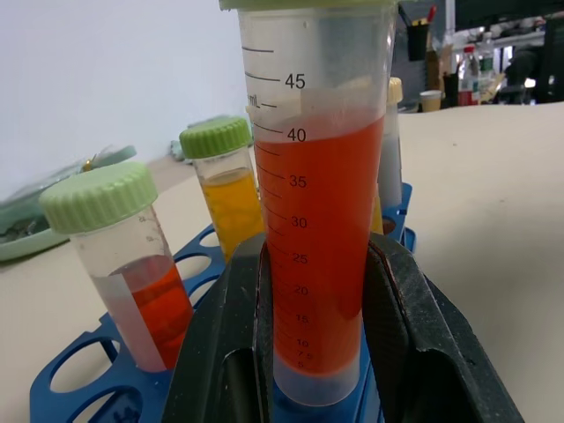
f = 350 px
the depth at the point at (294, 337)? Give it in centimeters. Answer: Around 9.2 cm.
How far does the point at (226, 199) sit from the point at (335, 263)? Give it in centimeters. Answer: Around 10.6 cm.
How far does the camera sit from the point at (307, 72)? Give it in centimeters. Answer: Around 6.0 cm.
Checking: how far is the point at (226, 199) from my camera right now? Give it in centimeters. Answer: Around 17.3 cm.
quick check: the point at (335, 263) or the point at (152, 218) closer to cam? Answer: The point at (335, 263).
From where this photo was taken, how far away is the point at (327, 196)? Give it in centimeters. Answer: Around 7.0 cm.
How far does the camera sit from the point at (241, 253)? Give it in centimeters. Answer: Around 8.5 cm.
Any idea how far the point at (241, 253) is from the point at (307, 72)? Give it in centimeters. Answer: Around 4.5 cm.
